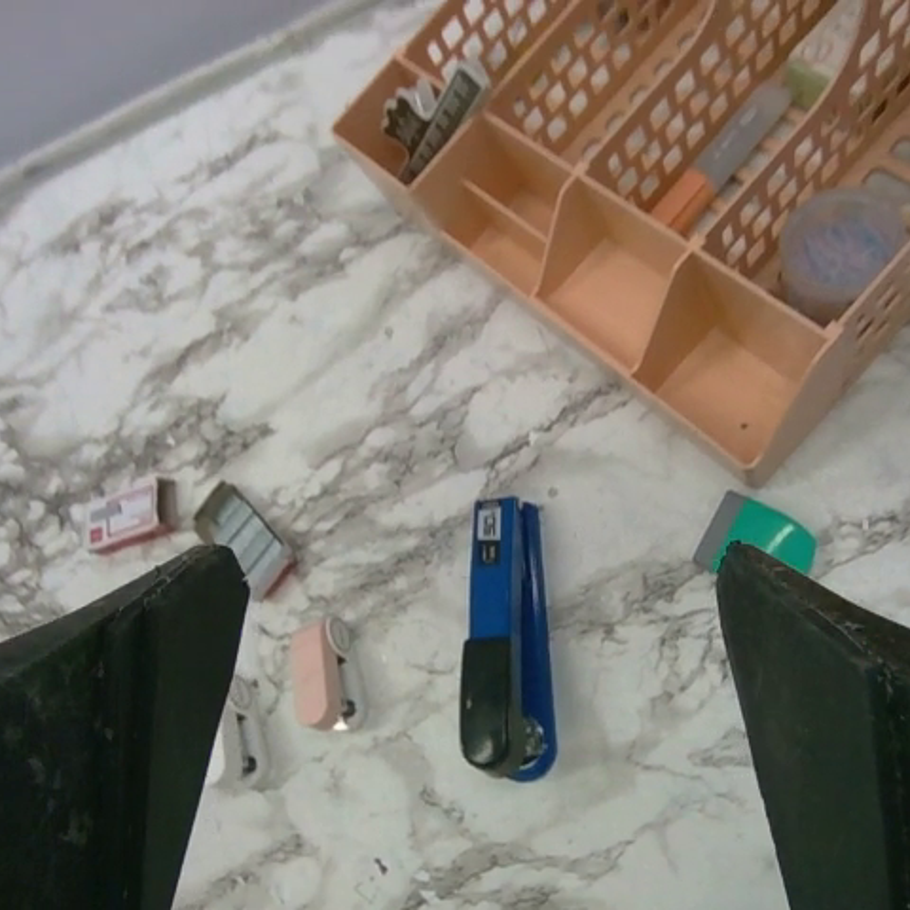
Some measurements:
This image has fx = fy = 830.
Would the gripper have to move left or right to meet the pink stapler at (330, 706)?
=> left
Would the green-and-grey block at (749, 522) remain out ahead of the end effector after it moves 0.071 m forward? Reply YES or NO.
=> YES.
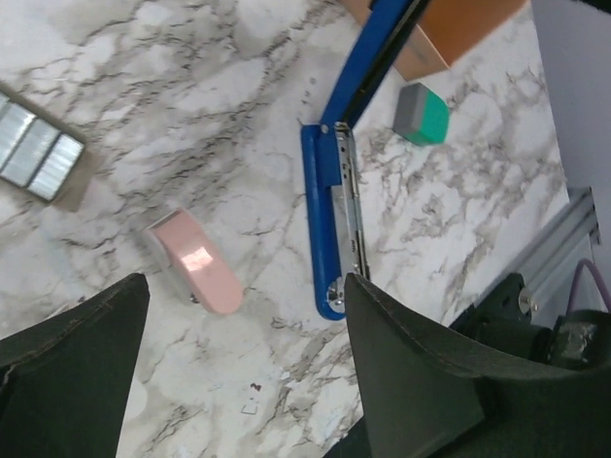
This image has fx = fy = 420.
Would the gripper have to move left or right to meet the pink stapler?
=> left
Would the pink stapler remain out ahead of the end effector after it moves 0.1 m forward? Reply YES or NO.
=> NO.
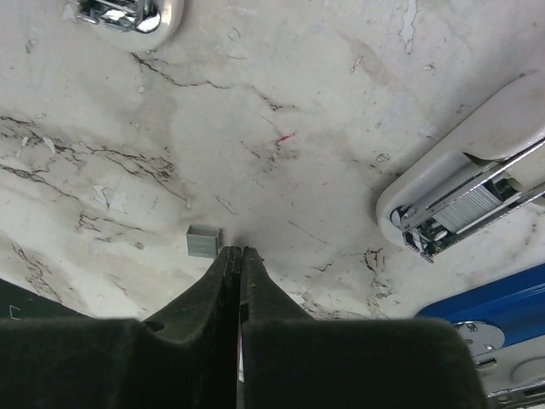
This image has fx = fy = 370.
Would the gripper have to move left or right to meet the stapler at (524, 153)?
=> right
